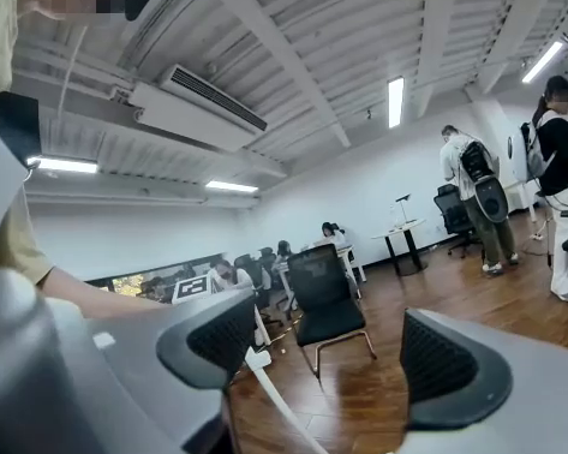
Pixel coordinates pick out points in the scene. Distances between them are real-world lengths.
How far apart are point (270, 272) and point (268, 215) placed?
1.663 meters

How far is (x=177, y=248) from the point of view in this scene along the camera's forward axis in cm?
368.7

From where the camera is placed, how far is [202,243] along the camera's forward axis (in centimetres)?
419.9

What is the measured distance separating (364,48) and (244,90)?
4.950ft

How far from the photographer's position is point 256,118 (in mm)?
2053

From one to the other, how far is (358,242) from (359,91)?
9.040ft

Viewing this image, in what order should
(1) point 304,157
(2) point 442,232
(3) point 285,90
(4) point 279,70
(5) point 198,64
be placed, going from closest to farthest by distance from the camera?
1. (5) point 198,64
2. (4) point 279,70
3. (3) point 285,90
4. (2) point 442,232
5. (1) point 304,157

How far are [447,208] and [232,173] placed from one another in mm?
4173

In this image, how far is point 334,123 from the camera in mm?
2465

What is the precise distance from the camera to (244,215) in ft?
16.619

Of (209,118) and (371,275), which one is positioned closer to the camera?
(209,118)

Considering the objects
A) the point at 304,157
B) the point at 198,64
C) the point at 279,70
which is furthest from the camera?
the point at 304,157

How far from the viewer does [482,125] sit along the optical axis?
73.30 inches

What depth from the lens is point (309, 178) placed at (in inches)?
154.66

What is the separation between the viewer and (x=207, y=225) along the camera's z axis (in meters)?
4.428

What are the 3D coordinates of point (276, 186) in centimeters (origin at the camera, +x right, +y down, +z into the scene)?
(-19.1, -97.4, 441.0)

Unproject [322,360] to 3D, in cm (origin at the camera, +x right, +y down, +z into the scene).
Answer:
(27.9, 117.3, 139.8)

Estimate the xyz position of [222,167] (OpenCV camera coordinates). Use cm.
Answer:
(-123.2, -113.6, 348.7)

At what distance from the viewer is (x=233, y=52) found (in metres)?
1.303

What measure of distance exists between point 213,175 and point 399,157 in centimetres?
380.2

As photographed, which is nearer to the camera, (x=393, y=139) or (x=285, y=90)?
(x=285, y=90)

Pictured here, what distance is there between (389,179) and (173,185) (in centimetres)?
416.6

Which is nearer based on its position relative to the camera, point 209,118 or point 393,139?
point 209,118
